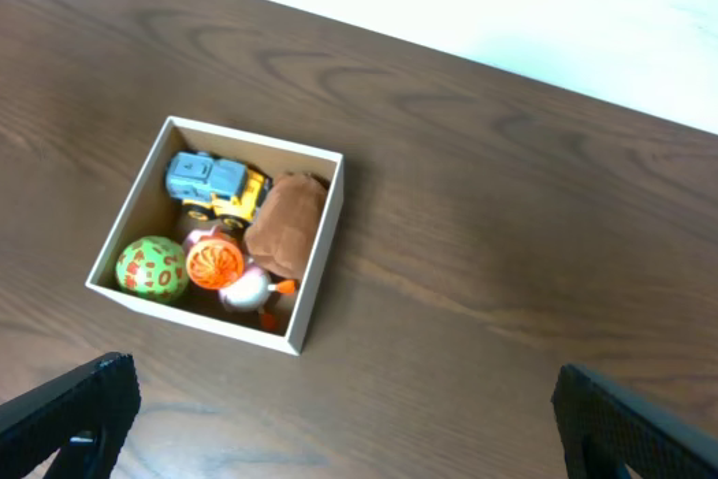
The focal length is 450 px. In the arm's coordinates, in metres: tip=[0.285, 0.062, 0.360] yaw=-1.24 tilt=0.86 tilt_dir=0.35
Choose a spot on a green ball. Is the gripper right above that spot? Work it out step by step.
Green ball: at (149, 267)
Where the gripper would land: (351, 427)
Offset right in the image ≈ -0.178 m
Offset up in the image ≈ 0.127 m
Image right, in the arm's axes = (cos(yaw), sin(yaw)) = (cos(-1.24), sin(-1.24)) = (0.325, -0.946)
Image up, in the arm's axes = (-sin(yaw), cos(yaw)) = (0.946, 0.325)
Move = offset right × image right + offset up × image up = -0.178 × (0.325, -0.946) + 0.127 × (0.946, 0.325) = (0.062, 0.210) m
New position = tip + move = (0.285, 0.062) + (0.062, 0.210) = (0.347, 0.272) m
Distance to move = √(0.062² + 0.210²) = 0.219 m
Lined up (within 0.02 m)? 0.219 ≥ 0.02, so no
